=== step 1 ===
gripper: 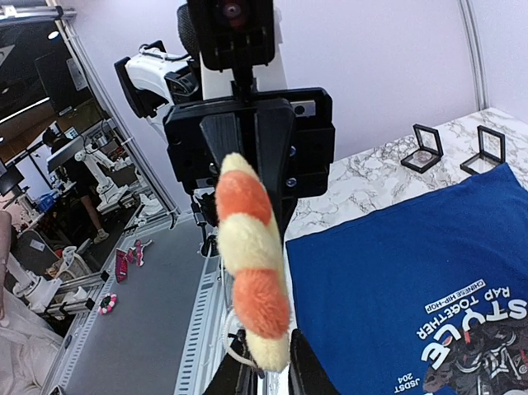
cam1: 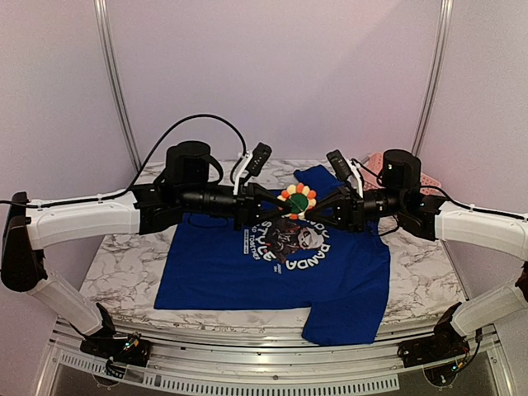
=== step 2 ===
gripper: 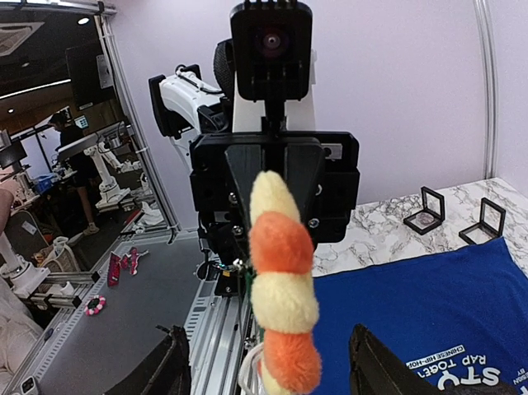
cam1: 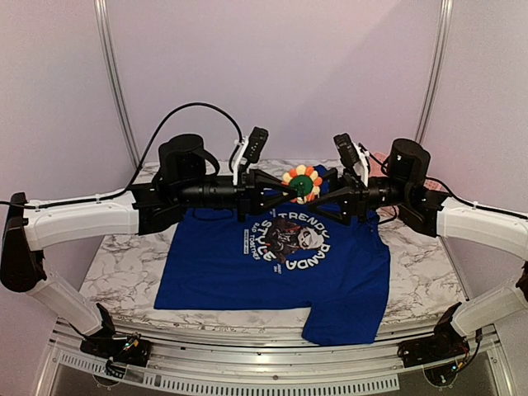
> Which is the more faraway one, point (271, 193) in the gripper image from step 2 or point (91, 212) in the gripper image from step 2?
Point (91, 212) in the gripper image from step 2
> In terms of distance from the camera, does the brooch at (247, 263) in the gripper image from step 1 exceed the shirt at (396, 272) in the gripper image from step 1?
No
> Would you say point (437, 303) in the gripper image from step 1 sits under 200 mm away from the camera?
No
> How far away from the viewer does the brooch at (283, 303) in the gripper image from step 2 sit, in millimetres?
Approx. 52 mm
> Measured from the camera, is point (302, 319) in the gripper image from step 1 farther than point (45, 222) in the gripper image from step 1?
No
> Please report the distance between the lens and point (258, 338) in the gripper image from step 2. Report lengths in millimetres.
Approx. 455 mm
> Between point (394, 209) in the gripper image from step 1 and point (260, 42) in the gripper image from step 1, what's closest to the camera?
Point (260, 42) in the gripper image from step 1
